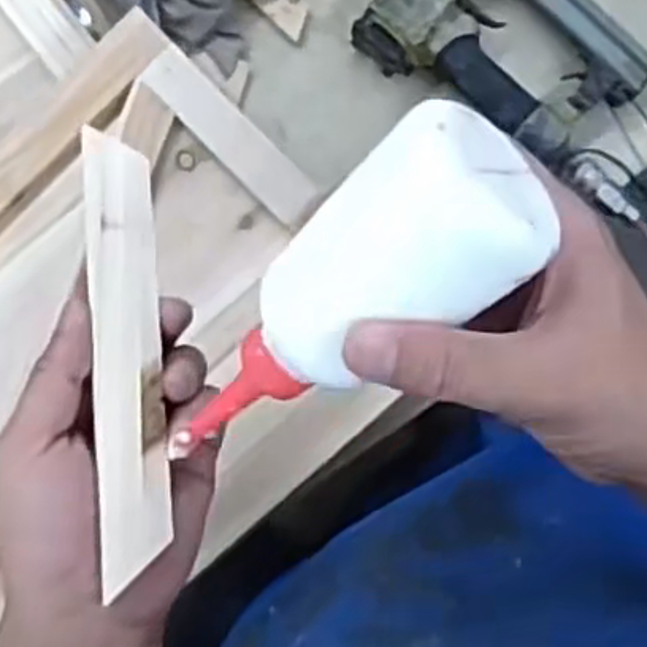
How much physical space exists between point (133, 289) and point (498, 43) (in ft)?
1.40

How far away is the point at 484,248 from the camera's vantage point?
301 millimetres

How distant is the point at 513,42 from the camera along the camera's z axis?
0.74m

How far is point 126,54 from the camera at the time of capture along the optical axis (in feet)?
1.82

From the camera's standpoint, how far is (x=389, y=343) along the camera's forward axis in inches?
12.02

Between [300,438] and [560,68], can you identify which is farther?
[560,68]

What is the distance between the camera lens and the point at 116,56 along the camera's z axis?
55.6cm

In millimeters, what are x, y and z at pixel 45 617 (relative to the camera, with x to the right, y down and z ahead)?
(-105, 113, 394)

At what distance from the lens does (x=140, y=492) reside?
1.337ft

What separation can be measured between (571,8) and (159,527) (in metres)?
0.50

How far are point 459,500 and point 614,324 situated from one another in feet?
0.53

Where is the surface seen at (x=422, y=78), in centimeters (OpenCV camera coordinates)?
(7.5, -18.2, 72.6)

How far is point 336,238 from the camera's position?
0.32 m

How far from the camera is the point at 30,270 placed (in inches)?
22.04

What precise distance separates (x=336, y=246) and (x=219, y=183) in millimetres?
258

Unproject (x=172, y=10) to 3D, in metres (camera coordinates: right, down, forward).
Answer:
(-0.104, -0.220, 0.707)

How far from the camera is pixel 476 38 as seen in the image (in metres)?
0.71

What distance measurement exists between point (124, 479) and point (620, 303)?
21.0 cm
